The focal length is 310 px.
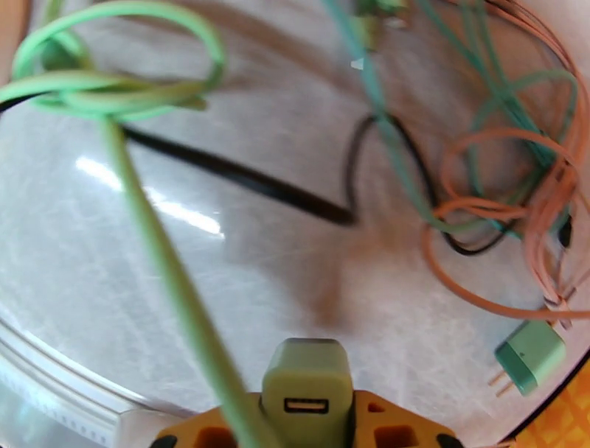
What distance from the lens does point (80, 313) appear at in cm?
13.2

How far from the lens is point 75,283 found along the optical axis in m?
0.124

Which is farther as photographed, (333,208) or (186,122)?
(333,208)

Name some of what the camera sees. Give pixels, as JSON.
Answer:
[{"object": "green cable", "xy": [184, 293]}]

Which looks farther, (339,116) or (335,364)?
(339,116)

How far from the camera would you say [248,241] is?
0.412 ft

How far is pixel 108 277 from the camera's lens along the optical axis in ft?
0.410

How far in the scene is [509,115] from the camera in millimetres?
110

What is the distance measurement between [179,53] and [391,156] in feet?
0.300

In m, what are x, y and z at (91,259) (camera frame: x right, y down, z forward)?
(-0.101, 0.009, 0.120)

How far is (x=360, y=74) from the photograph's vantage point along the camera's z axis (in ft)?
0.334

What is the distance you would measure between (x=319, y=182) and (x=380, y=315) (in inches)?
2.95

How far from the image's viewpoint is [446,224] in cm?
13.0

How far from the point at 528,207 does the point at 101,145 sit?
190mm

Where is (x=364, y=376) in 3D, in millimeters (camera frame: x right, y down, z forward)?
(36, 81, 170)

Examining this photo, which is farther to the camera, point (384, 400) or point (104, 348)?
point (104, 348)

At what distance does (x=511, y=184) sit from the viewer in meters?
0.127

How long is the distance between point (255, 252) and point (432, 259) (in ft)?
0.267
